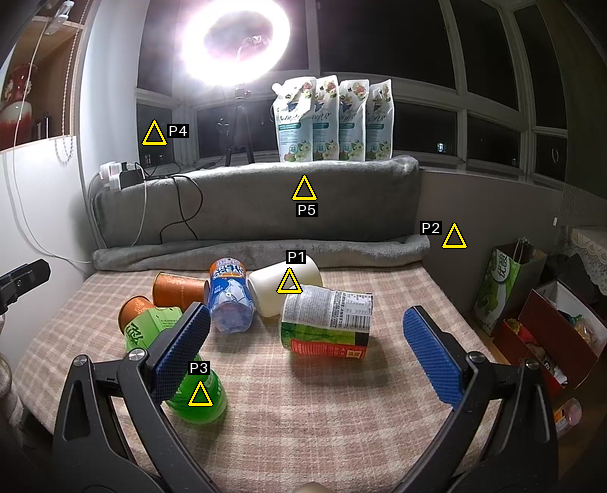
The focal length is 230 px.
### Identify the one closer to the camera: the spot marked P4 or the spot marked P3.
The spot marked P3

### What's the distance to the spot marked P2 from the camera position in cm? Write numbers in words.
Forty-nine centimetres

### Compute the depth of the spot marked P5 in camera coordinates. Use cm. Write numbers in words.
Forty-five centimetres

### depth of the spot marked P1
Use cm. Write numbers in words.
Thirty-two centimetres

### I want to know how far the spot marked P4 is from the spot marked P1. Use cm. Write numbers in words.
One hundred eight centimetres

